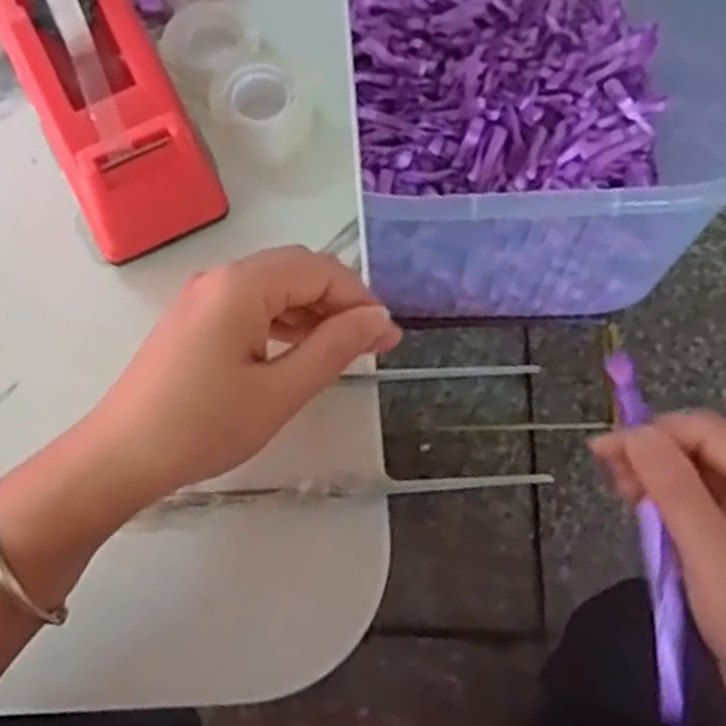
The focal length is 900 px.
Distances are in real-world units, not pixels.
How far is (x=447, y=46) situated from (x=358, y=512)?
635 millimetres

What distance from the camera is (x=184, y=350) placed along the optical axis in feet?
0.979

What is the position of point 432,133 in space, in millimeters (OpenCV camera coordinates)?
(59, -203, 803)

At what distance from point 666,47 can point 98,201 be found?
2.203ft

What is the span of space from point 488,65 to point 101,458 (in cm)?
65.6

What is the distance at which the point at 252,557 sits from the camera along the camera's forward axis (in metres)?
0.354

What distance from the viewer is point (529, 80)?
821 mm

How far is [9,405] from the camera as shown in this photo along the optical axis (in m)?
0.383

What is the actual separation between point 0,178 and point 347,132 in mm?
169

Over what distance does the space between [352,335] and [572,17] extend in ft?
2.338

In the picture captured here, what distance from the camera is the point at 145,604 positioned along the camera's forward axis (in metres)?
0.339

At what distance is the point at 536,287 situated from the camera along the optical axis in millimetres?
759

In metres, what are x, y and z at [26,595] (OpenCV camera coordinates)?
(-0.110, 0.075, 0.282)

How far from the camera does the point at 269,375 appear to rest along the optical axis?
1.004 feet

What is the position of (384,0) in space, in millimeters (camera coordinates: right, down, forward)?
(18, -363, 908)

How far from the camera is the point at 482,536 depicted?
1088 millimetres

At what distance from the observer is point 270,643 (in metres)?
0.350
